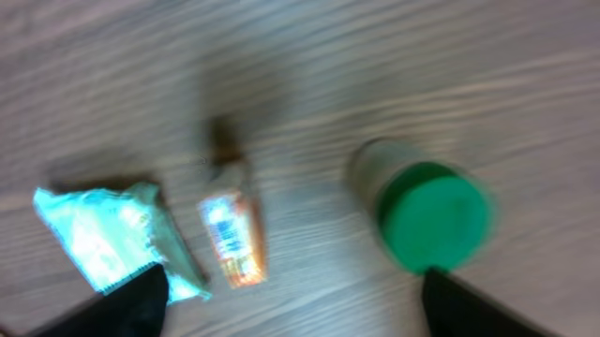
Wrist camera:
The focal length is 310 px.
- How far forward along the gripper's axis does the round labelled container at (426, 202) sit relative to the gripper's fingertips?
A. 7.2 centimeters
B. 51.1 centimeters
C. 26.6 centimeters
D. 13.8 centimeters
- A.
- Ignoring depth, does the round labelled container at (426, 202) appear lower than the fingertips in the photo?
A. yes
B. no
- B.
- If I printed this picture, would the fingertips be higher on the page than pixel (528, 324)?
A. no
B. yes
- B.
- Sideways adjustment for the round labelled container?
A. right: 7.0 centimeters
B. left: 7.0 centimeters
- A.
